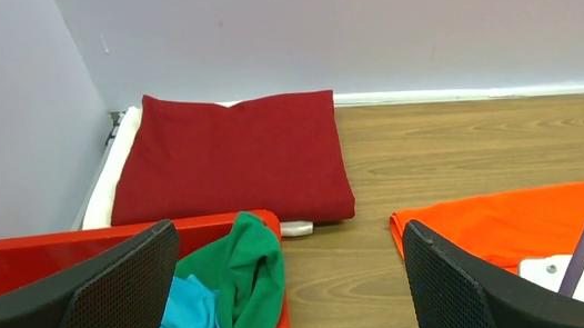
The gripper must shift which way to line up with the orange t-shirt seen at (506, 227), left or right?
right

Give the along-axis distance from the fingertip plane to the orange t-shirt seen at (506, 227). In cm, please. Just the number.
18.7

